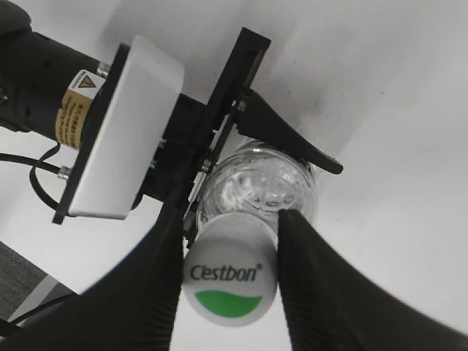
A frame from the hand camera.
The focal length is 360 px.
the cap @ [227, 281] camera range ... 11 centimetres
